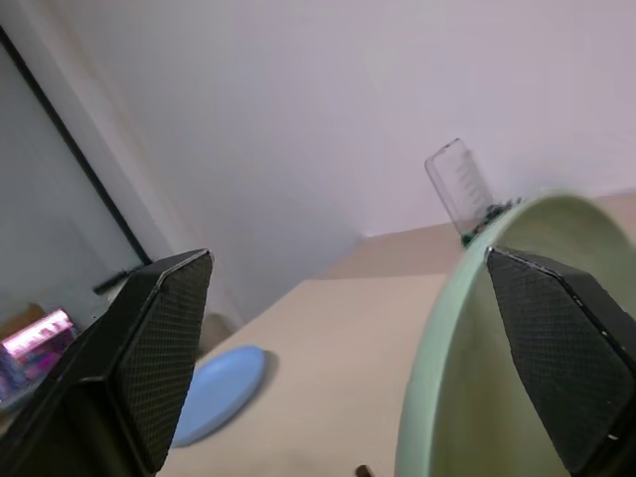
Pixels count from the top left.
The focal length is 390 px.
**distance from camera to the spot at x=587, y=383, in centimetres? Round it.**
approximately 7 centimetres

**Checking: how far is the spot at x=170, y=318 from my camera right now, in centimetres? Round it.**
approximately 7 centimetres

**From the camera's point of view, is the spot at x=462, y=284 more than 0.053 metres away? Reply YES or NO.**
YES

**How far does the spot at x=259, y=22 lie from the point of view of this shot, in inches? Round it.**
approximately 33 inches

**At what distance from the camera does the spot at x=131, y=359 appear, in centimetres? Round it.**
approximately 6 centimetres

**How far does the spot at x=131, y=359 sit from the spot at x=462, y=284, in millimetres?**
approximately 79 millimetres

